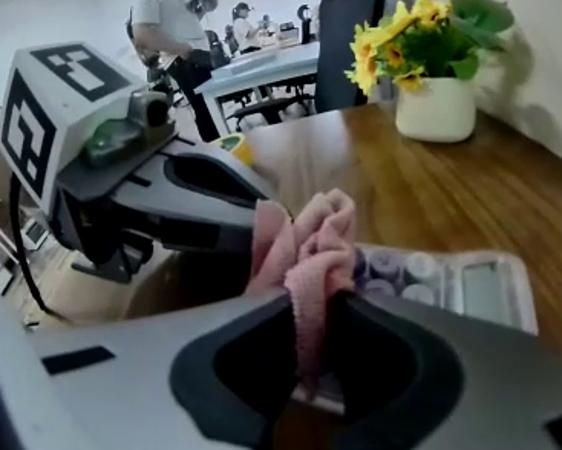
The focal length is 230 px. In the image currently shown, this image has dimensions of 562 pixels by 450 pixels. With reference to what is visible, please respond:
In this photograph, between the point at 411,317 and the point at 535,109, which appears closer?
the point at 411,317

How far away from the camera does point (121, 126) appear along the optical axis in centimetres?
12.3

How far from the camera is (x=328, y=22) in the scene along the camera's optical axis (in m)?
0.545

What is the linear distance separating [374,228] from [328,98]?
0.622 meters

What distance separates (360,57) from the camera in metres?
0.241

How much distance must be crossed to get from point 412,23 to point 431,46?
0.106ft

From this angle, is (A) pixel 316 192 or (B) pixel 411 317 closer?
(B) pixel 411 317

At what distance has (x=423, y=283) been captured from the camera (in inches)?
4.36

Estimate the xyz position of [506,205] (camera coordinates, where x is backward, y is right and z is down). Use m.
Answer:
(-0.139, 0.185, -0.006)

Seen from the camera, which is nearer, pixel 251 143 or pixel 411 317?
pixel 411 317

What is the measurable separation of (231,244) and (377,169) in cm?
17.1

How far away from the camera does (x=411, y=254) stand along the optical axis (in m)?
0.119

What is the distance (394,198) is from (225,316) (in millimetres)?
172

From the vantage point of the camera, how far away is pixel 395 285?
0.118 m

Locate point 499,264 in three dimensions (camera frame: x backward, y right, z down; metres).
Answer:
(-0.095, 0.116, 0.028)

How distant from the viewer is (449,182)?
0.588ft

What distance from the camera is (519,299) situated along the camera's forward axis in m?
0.080

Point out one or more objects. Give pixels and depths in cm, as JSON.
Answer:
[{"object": "calculator", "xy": [490, 285], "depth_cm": 9.4}, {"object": "pink cloth", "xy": [311, 230], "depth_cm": 12.6}]
